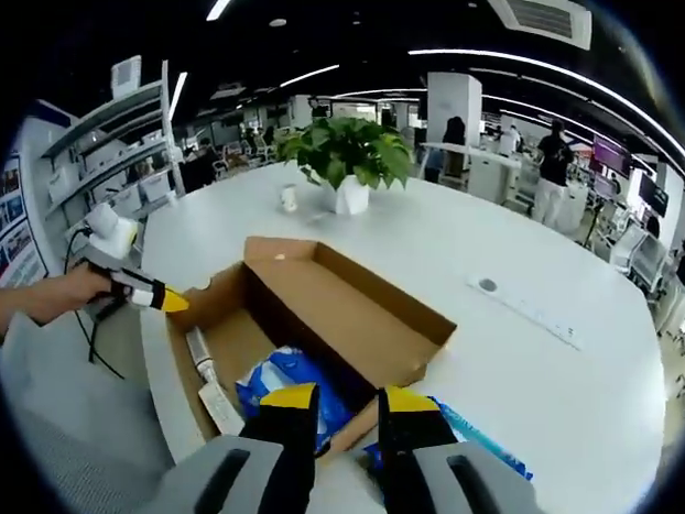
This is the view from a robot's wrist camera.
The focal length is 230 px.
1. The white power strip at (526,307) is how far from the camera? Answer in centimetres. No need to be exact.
around 34cm
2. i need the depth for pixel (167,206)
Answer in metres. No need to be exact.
around 1.11m
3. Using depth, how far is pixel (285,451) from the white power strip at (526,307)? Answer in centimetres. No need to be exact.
around 47cm
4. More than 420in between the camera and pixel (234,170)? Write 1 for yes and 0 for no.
0
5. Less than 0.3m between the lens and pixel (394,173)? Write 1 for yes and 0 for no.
0
